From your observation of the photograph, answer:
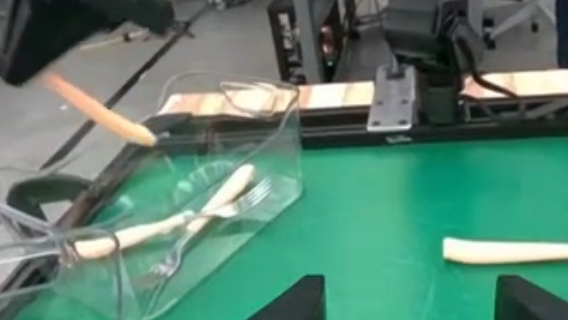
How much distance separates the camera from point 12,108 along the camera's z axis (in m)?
3.210

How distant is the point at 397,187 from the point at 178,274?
22.0 cm

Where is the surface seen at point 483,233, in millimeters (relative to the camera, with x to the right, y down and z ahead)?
(171, 63, 455)

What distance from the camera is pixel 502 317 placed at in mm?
95

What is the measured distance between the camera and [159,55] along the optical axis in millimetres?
3486

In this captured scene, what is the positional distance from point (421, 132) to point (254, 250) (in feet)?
0.759

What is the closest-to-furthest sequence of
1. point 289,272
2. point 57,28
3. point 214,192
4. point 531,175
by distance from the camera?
point 57,28
point 289,272
point 531,175
point 214,192

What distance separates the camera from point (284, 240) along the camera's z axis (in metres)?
0.500

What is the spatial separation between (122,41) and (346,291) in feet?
12.154

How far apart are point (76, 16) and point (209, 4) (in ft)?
13.239

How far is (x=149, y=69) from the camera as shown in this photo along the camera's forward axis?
10.928 ft

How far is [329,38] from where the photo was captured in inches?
94.43

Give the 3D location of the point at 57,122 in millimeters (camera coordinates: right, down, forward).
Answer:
(-1112, -179, 2950)

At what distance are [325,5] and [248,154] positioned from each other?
1.845 m

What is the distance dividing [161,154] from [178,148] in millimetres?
21

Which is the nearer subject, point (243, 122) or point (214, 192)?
point (214, 192)

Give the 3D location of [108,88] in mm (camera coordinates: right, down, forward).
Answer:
(-938, -383, 3210)

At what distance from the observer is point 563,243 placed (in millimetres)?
410

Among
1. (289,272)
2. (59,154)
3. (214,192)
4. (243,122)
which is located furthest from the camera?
(59,154)

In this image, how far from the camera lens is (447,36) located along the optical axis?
1.767 ft

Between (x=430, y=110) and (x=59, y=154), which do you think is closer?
(x=430, y=110)

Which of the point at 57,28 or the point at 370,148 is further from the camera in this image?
the point at 370,148

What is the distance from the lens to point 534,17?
3113 mm
